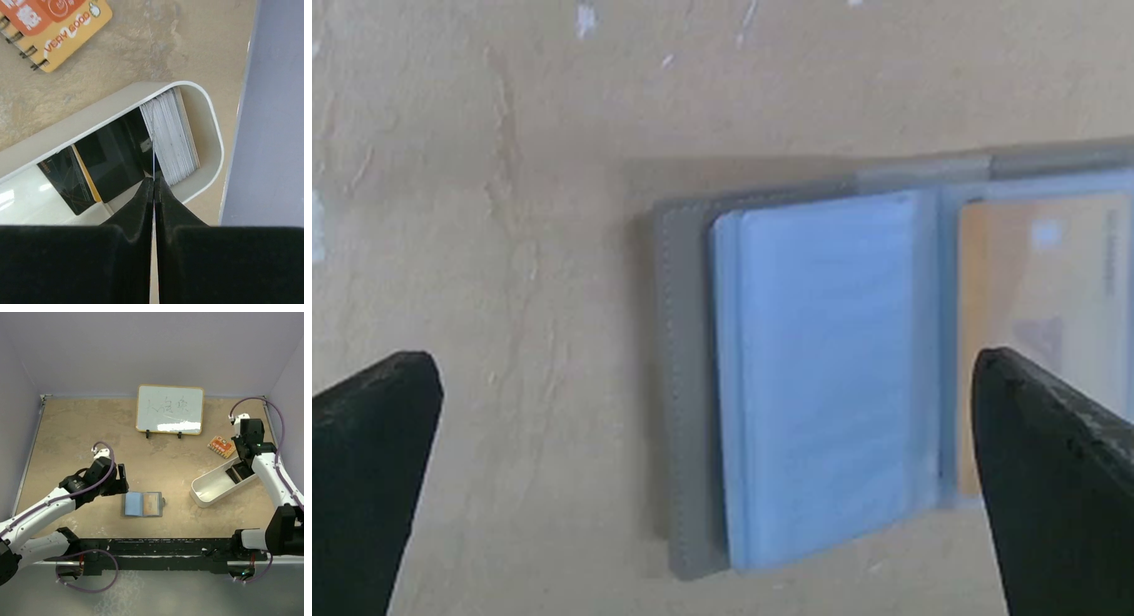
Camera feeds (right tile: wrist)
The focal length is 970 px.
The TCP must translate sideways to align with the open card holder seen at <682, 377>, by 1.1 cm left.
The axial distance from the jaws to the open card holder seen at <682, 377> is 6.0 cm.
